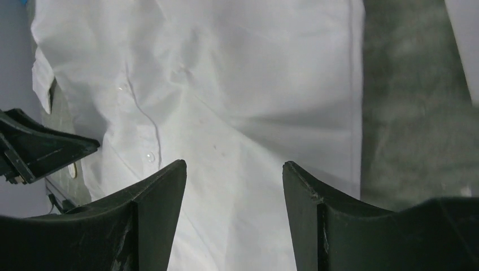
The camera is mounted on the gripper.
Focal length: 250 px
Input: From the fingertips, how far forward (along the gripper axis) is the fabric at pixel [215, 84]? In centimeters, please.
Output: 7.2
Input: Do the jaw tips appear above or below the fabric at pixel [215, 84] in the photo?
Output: below
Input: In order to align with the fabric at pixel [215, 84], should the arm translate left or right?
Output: left
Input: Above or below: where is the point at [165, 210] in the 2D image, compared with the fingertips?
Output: below
